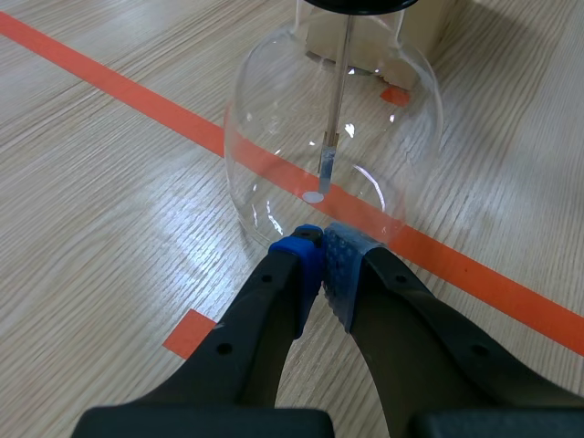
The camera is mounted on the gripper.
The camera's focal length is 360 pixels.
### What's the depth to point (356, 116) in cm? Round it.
Roughly 24 centimeters.

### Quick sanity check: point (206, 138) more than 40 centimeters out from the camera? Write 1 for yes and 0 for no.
0

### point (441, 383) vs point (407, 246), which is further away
Point (407, 246), it's more distant.

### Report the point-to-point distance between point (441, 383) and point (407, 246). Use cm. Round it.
Roughly 12 centimeters.

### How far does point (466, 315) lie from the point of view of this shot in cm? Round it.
It's about 17 centimeters away.

